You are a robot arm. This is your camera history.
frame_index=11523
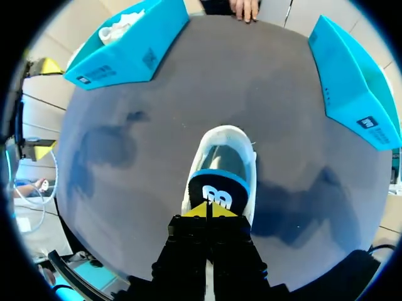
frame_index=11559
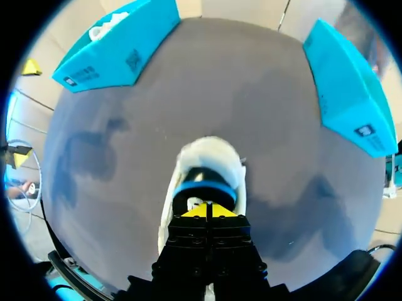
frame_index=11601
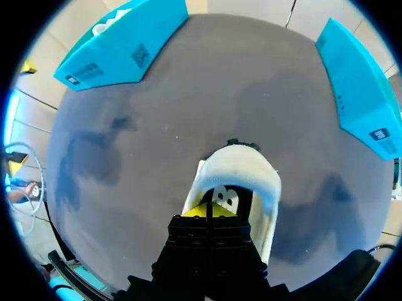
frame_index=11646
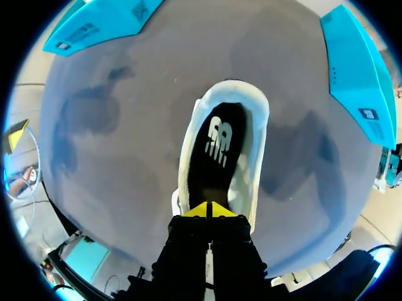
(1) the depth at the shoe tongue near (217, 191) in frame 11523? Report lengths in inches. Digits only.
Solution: 4.3
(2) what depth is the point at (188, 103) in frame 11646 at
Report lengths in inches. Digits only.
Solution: 7.2
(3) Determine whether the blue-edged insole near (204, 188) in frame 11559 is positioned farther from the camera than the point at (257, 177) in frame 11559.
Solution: no
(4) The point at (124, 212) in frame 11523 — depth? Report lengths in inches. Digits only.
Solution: 9.2
